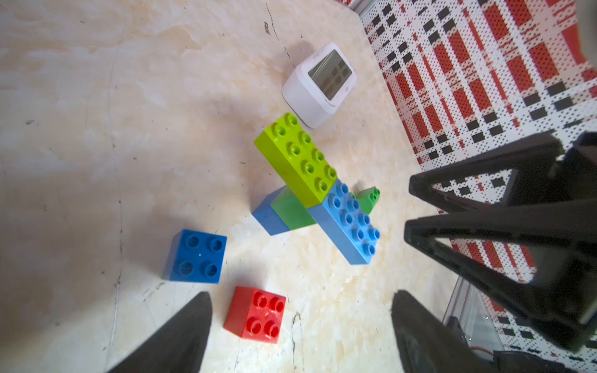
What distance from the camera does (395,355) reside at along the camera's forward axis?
0.976ft

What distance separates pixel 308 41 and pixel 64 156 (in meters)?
0.377

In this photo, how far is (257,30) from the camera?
0.308m

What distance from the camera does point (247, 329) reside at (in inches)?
6.03

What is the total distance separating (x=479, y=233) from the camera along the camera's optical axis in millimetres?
103

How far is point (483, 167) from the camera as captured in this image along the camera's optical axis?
13.5cm

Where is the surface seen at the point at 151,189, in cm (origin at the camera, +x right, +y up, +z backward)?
(-12.3, -0.4, -17.2)

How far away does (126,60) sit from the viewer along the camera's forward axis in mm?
188

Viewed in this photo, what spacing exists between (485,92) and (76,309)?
2.319ft

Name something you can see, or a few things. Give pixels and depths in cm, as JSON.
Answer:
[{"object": "red brick", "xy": [254, 315], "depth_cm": 15.9}]

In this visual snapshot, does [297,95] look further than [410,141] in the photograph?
No

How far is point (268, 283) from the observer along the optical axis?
0.695 feet

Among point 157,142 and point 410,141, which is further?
point 410,141

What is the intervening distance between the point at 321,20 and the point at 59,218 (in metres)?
0.500

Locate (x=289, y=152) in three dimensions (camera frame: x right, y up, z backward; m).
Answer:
(-0.008, 0.021, -0.146)

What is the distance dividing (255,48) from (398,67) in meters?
0.465

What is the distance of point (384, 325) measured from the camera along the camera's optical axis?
0.985 feet

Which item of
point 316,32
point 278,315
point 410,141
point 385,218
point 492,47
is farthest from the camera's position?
point 410,141
